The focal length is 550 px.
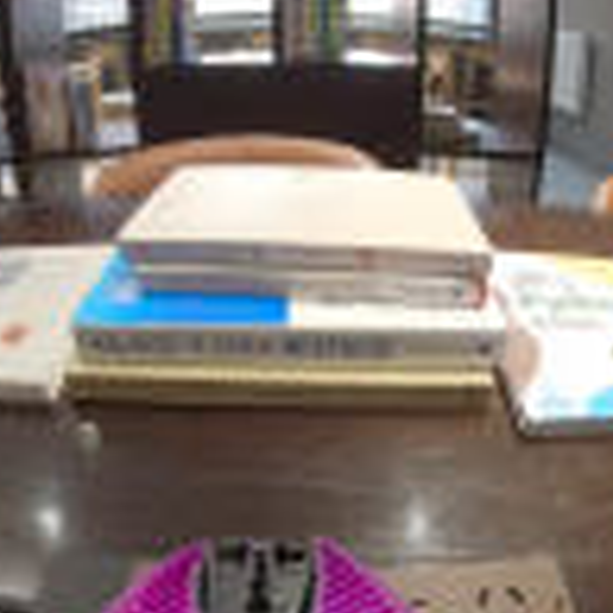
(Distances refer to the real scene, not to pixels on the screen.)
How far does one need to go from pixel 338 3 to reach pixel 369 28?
4169 millimetres

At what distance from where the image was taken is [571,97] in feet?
13.395

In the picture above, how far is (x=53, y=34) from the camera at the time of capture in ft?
5.192

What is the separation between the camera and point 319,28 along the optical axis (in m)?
1.365

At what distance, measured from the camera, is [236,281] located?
0.350 meters

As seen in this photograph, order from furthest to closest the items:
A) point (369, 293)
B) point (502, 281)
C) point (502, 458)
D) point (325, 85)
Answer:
point (325, 85) → point (502, 281) → point (369, 293) → point (502, 458)

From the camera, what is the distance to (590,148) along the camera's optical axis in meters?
4.007

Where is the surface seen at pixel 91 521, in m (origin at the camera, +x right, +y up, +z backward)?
(-0.109, -0.110, -0.253)

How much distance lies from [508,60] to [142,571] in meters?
1.885

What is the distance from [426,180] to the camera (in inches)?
17.94

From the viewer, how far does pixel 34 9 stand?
1431mm

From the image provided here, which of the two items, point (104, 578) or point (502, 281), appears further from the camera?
point (502, 281)

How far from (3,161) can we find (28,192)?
5.63 inches

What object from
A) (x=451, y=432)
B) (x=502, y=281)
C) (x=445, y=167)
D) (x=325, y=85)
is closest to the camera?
(x=451, y=432)

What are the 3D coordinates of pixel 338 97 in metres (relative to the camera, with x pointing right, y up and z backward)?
(0.091, 0.550, -1.388)

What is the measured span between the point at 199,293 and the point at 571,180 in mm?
4250

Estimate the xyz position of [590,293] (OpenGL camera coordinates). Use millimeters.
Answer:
(260, 14, -456)

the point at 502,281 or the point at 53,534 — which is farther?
the point at 502,281

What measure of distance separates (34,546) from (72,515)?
2.8 cm

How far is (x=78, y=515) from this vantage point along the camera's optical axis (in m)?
0.255

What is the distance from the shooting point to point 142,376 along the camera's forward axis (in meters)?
0.330

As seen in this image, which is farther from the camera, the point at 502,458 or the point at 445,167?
the point at 445,167

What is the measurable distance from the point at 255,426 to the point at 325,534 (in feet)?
0.290
